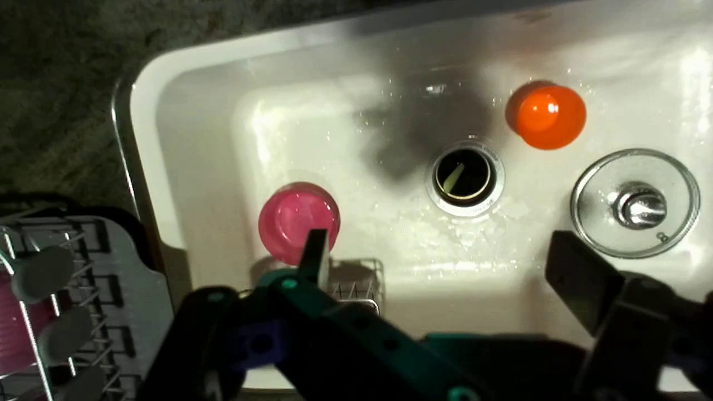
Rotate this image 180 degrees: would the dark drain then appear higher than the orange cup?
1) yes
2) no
1) yes
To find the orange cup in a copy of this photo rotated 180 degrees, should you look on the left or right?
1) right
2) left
2) left
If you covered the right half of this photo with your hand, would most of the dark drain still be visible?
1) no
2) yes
1) no
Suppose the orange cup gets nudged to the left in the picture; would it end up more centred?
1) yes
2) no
1) yes
